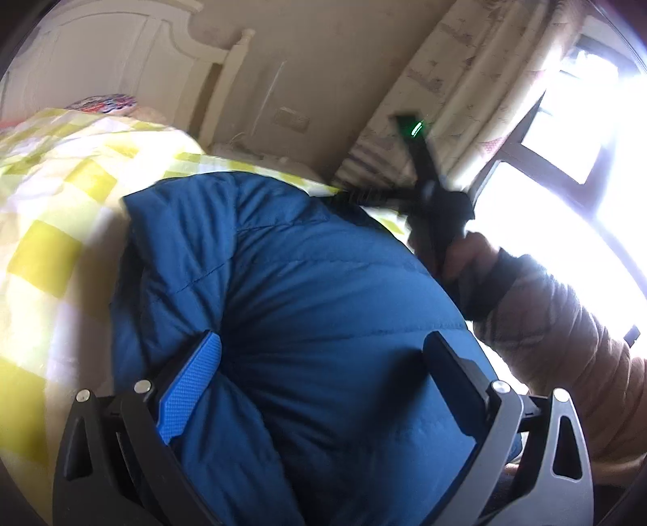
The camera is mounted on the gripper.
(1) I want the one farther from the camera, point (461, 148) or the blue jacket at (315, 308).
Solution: Looks like point (461, 148).
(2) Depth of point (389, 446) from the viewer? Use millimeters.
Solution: I'd say 94 mm.
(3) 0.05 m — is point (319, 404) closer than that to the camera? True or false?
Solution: false
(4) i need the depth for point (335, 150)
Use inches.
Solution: 50.8 in or so.
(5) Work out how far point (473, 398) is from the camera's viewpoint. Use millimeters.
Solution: 72 mm, roughly.
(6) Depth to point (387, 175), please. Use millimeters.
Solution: 1047 mm or so.
